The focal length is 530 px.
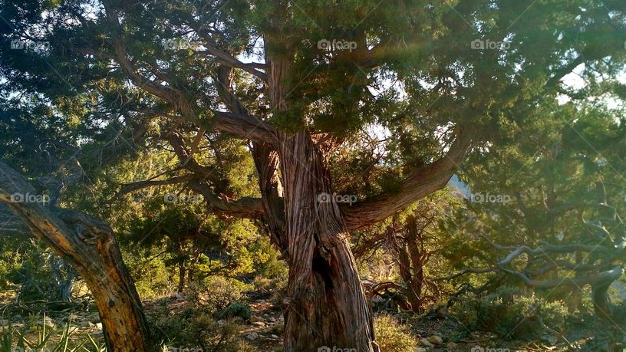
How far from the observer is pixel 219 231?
13017 mm

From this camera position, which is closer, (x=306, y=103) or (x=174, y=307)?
(x=306, y=103)

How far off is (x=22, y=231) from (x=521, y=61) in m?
7.05

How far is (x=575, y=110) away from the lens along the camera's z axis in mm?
8646

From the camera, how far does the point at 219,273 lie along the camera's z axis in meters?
15.4

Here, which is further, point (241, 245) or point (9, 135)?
point (241, 245)

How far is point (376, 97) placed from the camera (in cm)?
762

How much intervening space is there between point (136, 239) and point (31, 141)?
452cm

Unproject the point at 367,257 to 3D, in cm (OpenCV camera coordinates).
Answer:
(163, 244, 1597)

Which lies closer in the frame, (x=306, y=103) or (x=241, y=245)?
(x=306, y=103)

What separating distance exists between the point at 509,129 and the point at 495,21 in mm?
1583

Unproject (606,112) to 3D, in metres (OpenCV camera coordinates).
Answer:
(5.03, -1.09, 9.05)

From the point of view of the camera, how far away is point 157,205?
1266 centimetres

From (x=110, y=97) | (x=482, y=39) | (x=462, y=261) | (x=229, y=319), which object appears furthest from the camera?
(x=462, y=261)

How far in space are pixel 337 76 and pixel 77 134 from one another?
436 cm

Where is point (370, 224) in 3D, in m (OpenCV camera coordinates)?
(0.99, 0.83, 9.11)

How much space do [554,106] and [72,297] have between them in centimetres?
1367

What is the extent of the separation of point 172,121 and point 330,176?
289cm

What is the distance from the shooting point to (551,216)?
13.7 meters

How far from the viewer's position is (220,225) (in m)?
13.0

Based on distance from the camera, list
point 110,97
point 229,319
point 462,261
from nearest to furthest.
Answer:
point 110,97, point 229,319, point 462,261

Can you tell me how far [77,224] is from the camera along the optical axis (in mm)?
6617

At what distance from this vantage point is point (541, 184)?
11230 millimetres
